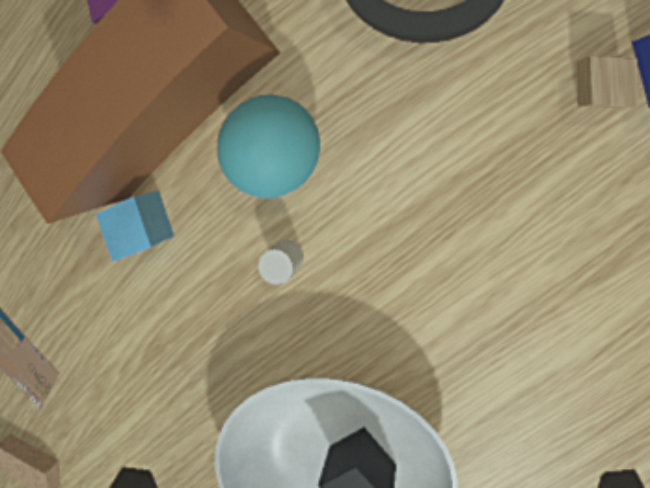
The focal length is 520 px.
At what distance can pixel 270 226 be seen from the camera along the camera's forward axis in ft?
1.05

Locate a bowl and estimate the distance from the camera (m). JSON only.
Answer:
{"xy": [291, 457], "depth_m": 0.350}

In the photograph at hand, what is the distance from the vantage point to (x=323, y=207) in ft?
1.02

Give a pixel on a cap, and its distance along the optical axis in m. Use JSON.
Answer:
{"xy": [280, 261], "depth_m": 0.294}

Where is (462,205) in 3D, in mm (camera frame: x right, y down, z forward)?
(80, -23, 294)

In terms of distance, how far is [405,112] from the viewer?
289 millimetres

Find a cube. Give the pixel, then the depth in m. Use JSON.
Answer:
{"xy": [135, 224], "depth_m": 0.302}

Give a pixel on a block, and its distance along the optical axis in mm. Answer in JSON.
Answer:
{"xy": [358, 475], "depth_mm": 289}

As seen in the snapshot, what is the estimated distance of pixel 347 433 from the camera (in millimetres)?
337

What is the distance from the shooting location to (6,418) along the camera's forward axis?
16.21 inches

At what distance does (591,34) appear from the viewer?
0.843 feet

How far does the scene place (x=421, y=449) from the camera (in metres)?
0.32

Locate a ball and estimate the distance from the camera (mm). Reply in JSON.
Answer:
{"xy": [269, 146], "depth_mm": 252}

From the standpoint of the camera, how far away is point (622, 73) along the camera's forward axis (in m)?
0.23

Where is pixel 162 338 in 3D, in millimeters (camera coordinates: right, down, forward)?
(-117, 64, 353)
